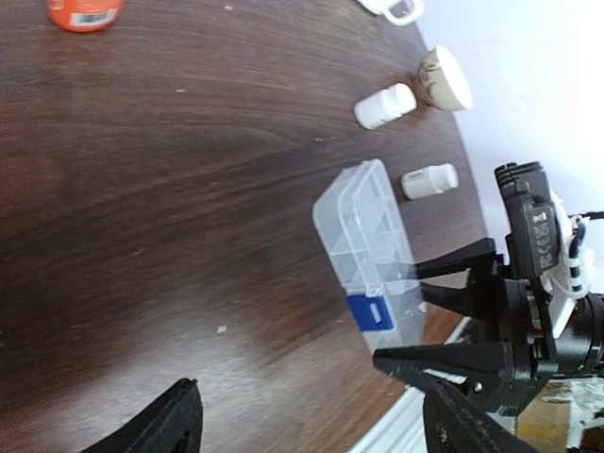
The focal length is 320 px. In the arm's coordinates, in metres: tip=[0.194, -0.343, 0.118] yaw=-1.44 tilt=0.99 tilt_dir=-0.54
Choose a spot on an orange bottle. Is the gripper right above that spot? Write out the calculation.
Orange bottle: pixel (80, 16)
Where the gripper would land: (188, 363)
Gap right in the picture ≈ -0.118 m
Gap up in the picture ≈ 0.188 m
Picture right, in the arm's axes = (cos(yaw), sin(yaw)) = (cos(-1.44), sin(-1.44)) = (0.130, -0.991)
Picture up, in the arm's axes = (-sin(yaw), cos(yaw)) = (0.991, 0.130)
Move = gap right × picture right + gap up × picture up = -0.118 × (0.130, -0.991) + 0.188 × (0.991, 0.130) = (0.171, 0.141) m
New position = tip + move = (0.194, -0.343) + (0.171, 0.141) = (0.365, -0.202) m
Distance to move = √(0.171² + 0.141²) = 0.222 m
Lined up (within 0.02 m)? 0.222 ≥ 0.02, so no
